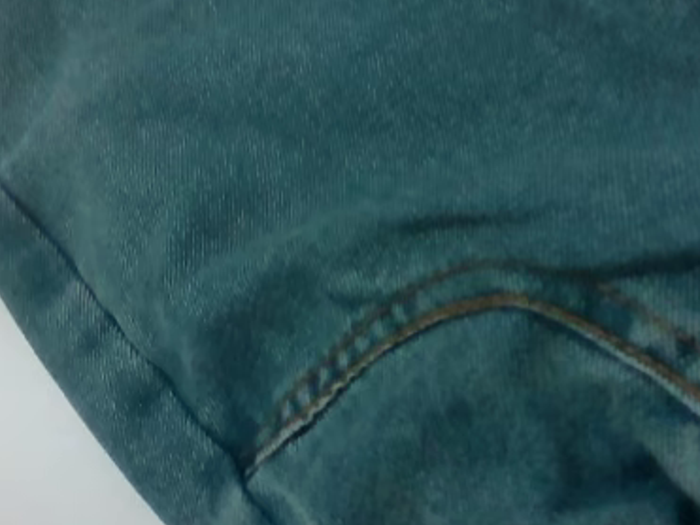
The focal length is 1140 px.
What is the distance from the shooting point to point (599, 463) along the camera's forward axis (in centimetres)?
22.2

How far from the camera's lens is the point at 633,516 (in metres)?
0.22

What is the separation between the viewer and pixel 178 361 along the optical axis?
26.3cm

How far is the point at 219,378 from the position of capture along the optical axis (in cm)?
25.8

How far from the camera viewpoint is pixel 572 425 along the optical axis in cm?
22.5

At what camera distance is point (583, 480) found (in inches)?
8.74
